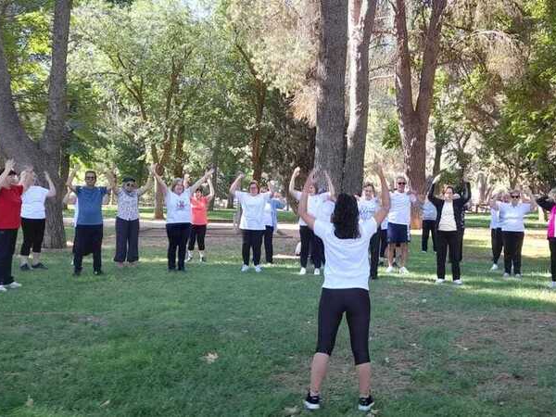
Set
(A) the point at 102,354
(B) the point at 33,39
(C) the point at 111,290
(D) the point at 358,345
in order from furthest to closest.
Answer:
(B) the point at 33,39, (C) the point at 111,290, (A) the point at 102,354, (D) the point at 358,345

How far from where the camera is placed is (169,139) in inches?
1210

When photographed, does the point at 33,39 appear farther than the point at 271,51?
Yes

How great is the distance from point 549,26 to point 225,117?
15782 millimetres

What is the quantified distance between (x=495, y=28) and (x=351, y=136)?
32.4ft

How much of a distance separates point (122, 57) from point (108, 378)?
1035 inches

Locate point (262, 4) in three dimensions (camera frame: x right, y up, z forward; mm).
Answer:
(-465, 6456, 20363)

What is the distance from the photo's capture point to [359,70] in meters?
12.8

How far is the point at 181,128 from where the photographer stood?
31.7 metres

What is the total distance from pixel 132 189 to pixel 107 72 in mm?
20014

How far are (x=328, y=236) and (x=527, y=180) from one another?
103 feet

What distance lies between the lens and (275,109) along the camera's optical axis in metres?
32.4

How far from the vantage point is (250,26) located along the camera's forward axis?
80.9 feet

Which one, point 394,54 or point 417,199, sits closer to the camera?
point 417,199

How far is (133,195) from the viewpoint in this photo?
1196 centimetres

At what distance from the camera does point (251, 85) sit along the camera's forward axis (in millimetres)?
31456

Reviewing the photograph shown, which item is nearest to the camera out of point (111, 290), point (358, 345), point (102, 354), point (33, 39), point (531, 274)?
point (358, 345)

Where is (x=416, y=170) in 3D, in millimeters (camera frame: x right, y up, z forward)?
(4707, 1310, 21377)

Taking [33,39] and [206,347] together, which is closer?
[206,347]

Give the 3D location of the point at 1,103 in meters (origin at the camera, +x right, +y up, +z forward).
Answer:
(-6.26, 2.40, 15.36)

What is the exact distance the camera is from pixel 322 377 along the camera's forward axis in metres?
4.82

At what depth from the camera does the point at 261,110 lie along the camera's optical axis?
31.2 meters

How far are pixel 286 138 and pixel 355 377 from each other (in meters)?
27.7
